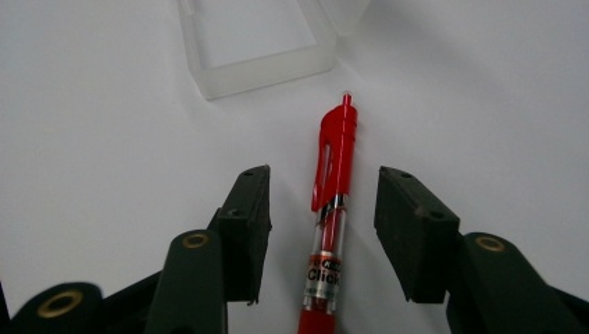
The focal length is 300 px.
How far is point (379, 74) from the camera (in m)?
0.16
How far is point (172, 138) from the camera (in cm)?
14.3
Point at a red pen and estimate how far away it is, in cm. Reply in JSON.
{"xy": [338, 121], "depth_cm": 13.1}
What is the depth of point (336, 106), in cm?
13.6
